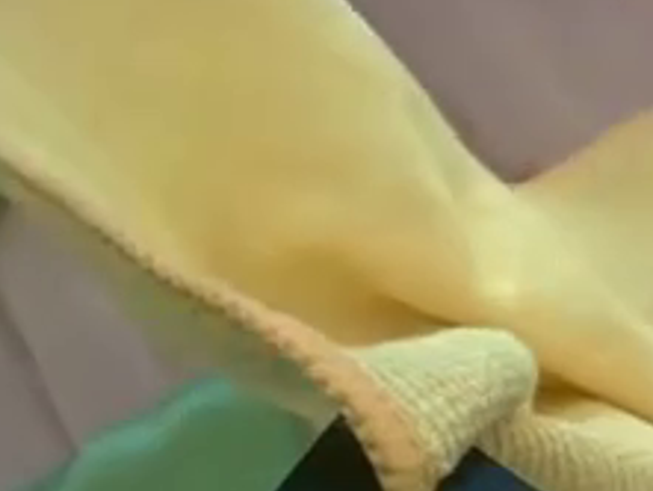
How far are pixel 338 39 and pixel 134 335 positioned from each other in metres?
0.225

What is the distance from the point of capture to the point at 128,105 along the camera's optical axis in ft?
0.537

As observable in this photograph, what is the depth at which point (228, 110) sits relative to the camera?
0.167 meters

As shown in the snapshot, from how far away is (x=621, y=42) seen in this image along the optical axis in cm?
35.1

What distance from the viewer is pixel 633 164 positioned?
0.326 m

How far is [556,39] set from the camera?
360 mm

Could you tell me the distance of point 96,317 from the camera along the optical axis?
0.375 metres

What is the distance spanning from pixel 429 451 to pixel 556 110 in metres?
0.277

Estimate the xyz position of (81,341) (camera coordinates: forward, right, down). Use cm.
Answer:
(37.3, -9.6, 3.8)

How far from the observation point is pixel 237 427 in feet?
1.095

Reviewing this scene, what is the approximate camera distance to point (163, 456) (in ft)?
1.106

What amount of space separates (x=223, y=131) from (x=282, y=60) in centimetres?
1.6

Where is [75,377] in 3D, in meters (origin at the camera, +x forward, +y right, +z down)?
(0.367, -0.097, 0.051)

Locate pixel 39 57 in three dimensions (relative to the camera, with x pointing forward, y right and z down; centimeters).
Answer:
(16.0, -4.7, -3.1)

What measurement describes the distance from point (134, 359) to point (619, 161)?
19.0 centimetres

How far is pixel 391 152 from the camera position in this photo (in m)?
0.169

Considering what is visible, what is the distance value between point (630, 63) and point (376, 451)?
0.956 feet
